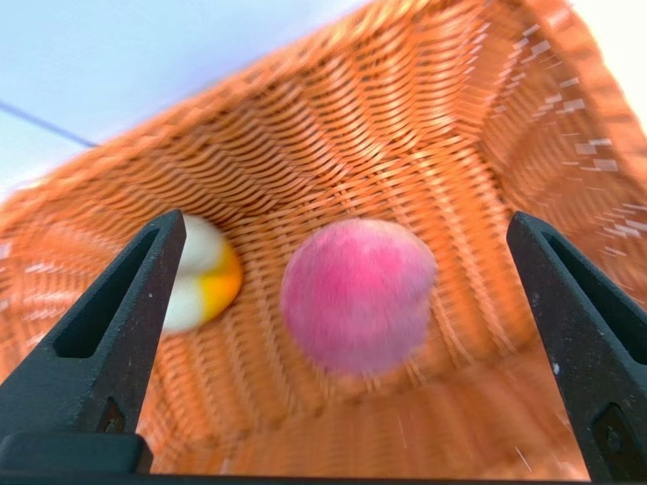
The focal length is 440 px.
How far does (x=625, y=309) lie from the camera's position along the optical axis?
0.280ft

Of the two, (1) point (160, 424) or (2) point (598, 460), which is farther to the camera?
(1) point (160, 424)

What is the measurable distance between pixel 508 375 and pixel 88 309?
0.620 feet

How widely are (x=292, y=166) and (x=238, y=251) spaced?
65mm

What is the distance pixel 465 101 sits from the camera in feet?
0.75

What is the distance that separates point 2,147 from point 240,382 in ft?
0.57

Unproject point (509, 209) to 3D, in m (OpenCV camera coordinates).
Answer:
(0.100, -0.018, 0.239)

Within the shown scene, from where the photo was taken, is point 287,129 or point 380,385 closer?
point 287,129

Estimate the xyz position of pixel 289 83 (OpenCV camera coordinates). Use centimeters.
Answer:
(-1.5, -7.0, 19.3)

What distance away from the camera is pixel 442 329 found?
0.24 m

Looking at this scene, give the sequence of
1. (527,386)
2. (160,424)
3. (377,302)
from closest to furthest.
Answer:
(527,386) < (377,302) < (160,424)

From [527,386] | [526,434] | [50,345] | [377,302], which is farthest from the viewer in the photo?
[377,302]

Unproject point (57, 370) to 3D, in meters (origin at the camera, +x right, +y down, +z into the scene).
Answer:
(-0.043, 0.021, 0.069)

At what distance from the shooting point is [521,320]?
229 millimetres

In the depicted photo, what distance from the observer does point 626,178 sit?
158 millimetres

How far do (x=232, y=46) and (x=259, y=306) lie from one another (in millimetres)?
143

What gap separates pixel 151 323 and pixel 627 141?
0.17 metres

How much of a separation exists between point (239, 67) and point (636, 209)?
6.68 inches

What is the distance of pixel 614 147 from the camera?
0.520 feet

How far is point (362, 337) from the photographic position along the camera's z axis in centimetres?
23.4

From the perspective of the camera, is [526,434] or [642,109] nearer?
[526,434]

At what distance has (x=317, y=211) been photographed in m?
0.26

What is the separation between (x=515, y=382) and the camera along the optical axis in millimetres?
201
